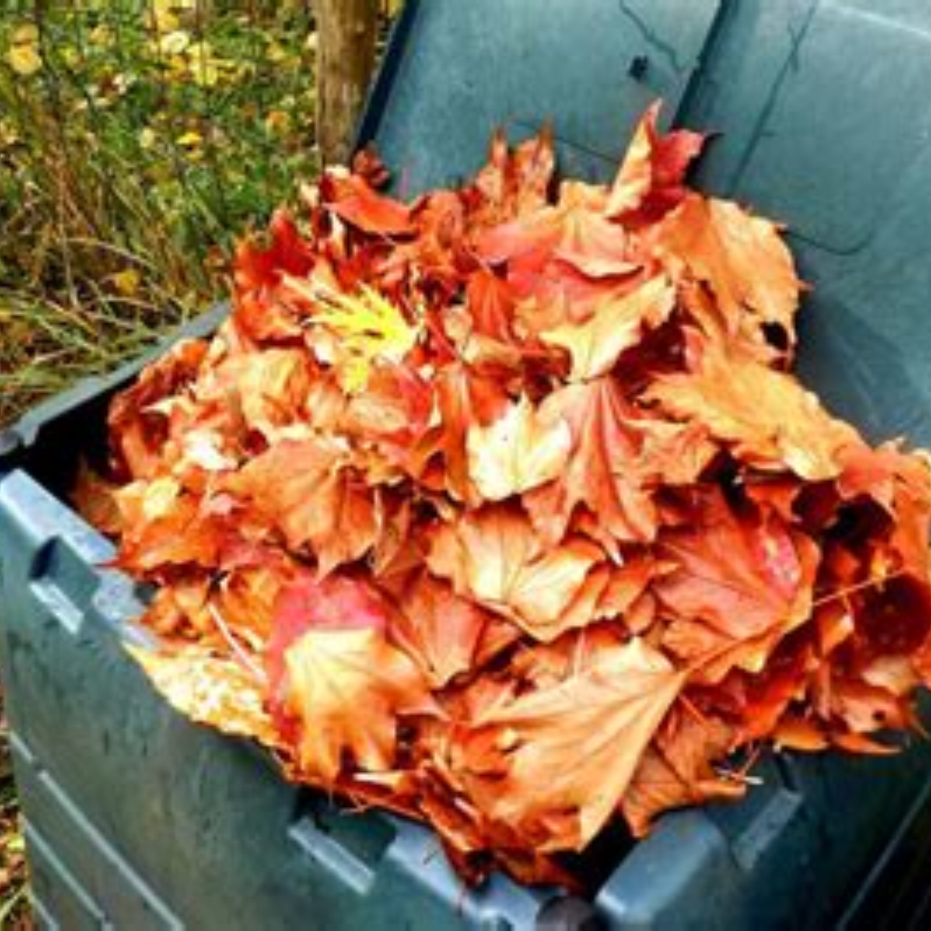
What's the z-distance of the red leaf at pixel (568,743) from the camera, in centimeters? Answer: 151.6 cm
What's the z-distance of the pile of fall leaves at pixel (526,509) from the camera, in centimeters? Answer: 160.8 cm
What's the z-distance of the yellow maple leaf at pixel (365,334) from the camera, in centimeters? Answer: 179.7 cm
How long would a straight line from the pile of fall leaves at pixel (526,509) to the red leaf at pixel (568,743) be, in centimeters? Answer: 18.9 cm
